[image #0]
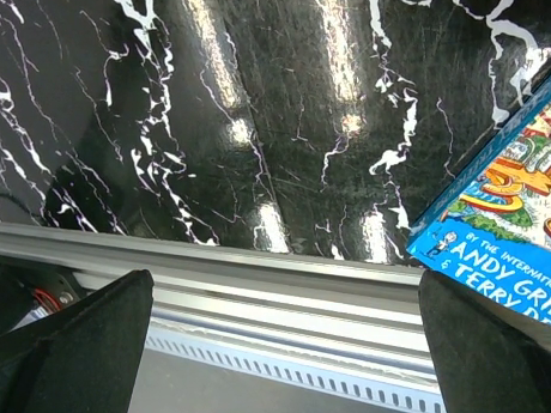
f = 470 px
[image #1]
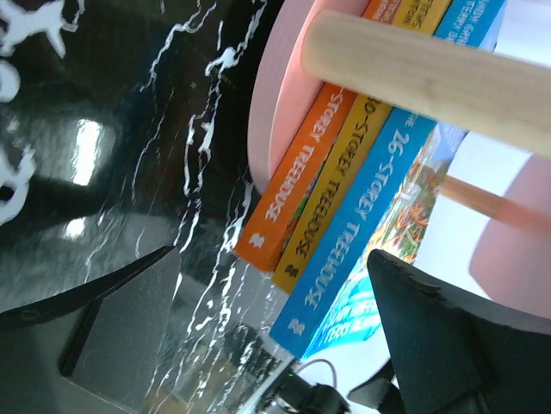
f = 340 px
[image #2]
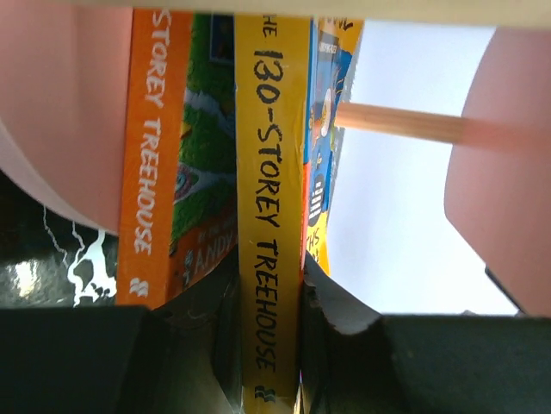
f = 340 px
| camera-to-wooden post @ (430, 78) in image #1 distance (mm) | 129 |
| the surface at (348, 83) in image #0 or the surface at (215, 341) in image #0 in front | surface at (348, 83) in image #0 |
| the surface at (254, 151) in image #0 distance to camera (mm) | 278 |
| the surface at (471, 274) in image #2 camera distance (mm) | 785 |
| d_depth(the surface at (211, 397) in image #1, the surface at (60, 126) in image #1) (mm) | 292 |
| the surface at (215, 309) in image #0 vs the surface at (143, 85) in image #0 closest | surface at (143, 85) in image #0 |
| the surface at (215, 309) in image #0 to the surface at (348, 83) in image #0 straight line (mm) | 253 |
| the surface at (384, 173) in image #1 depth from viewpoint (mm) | 162 |
